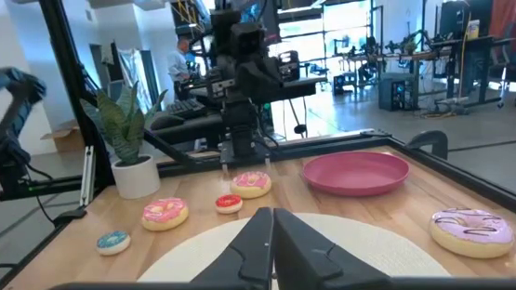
Q1. In gripper terms, how much left/right and up/down until the tool tip points at the donut at (469, 231)? Round it.
A1. 25 centimetres right and 13 centimetres down

